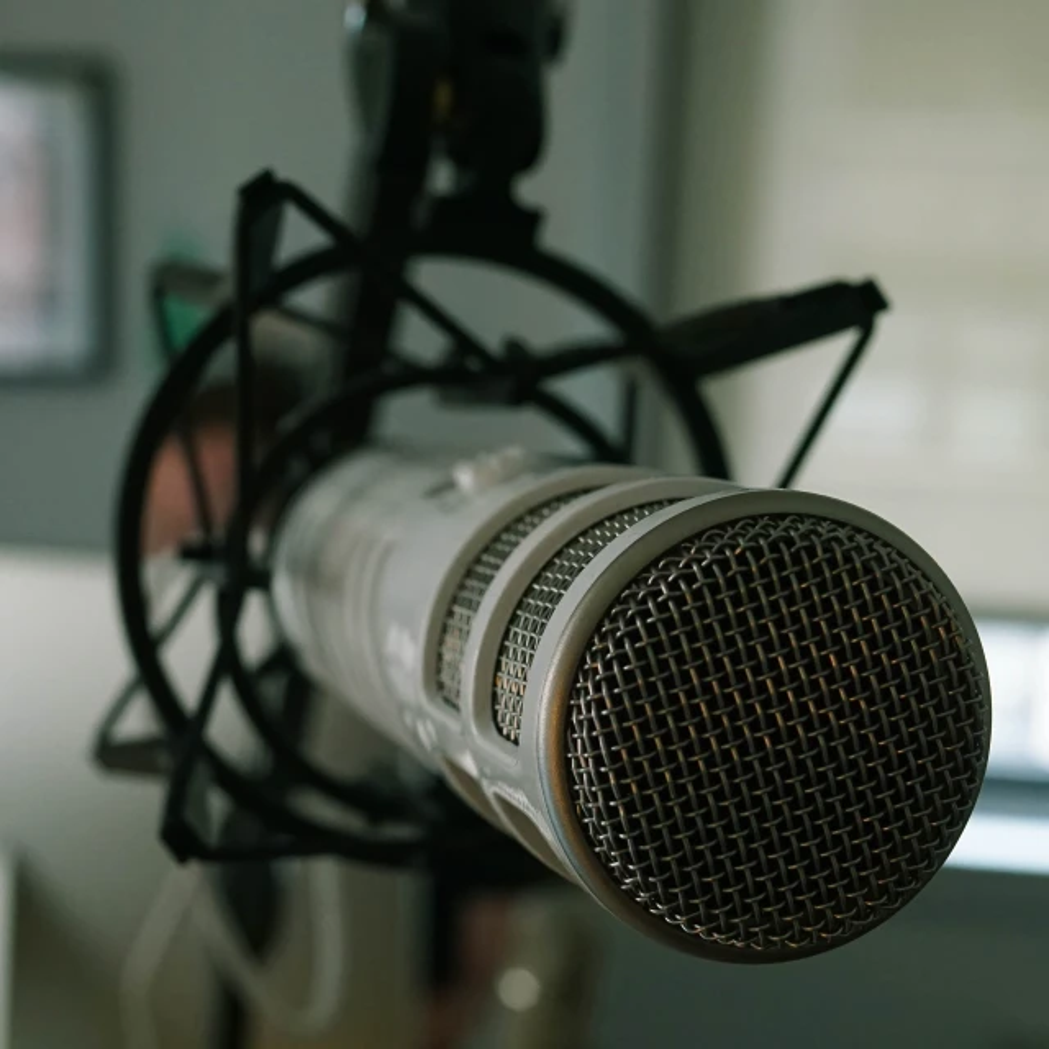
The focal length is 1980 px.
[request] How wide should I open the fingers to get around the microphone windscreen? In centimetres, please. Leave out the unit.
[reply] 4.8
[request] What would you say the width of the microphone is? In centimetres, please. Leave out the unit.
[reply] 4.6
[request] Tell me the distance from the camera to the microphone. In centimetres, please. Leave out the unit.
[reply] 20.9
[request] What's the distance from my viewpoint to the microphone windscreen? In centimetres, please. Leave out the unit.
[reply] 21.1
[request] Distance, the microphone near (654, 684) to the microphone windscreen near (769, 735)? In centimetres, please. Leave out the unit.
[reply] 1.4
